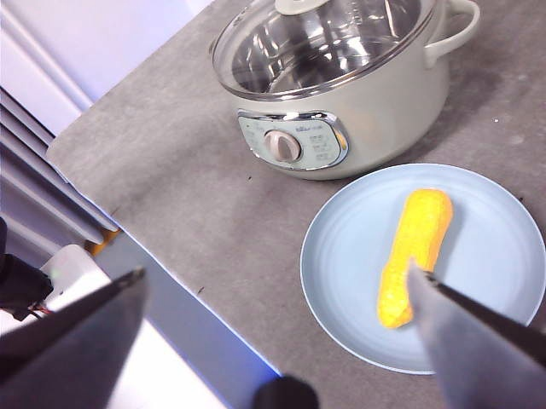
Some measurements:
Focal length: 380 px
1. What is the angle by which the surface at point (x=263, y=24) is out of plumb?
Around 29°
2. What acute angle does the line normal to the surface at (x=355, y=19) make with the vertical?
Around 77°
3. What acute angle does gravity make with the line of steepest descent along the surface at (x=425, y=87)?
Around 0°
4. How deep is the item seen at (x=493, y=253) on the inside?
Around 1.8cm
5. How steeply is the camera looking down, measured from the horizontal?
Around 47°
